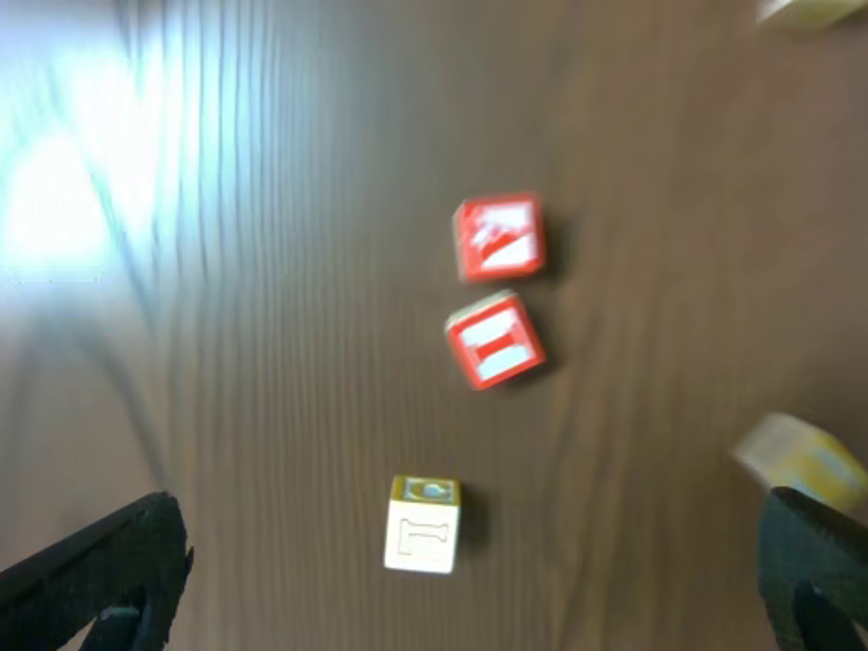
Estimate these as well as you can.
is the cube seen at column 500, row 246 down or up from the block seen at column 424, row 498 in the frame
Up
gripper goes 21 centimeters forward, fingertips short of the block seen at column 424, row 498? (yes/no)
No
Could you check whether the gripper is right or left of the cube seen at column 500, row 246 in this image?
Left
In image coordinates, is the end effector's position left of the block seen at column 424, row 498? (yes/no)
No
